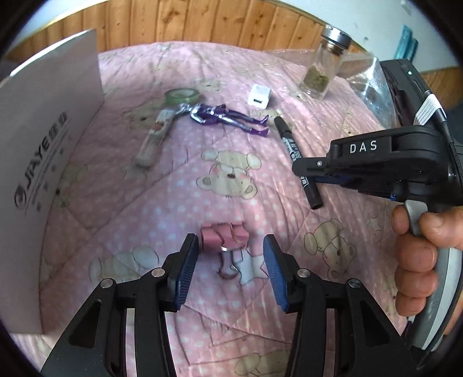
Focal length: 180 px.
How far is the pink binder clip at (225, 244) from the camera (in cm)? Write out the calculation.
Physical size: about 4.1 cm
Edge pixels: (224, 222), (227, 279)
Apparent size = sqrt((227 - 224)^2 + (279 - 222)^2) = 57 px
Distance = focal length * physical size / apparent size = 180 * 4.1 / 57 = 12.9 cm
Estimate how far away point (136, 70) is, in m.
0.260
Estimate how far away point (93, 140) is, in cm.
15.3
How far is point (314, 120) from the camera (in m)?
0.259
